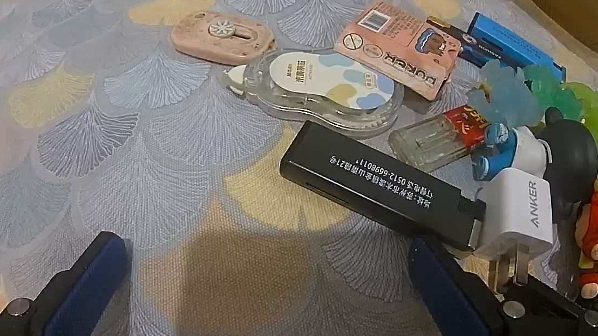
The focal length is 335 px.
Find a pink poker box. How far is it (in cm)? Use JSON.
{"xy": [399, 51], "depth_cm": 14.6}
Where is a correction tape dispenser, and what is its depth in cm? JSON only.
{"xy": [322, 92], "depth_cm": 13.7}
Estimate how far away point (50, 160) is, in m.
0.132
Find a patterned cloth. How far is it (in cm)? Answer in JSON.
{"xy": [61, 80], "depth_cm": 16.3}
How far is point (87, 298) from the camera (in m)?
0.078
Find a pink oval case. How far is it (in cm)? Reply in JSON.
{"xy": [222, 35], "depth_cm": 16.8}
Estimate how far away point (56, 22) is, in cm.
20.2
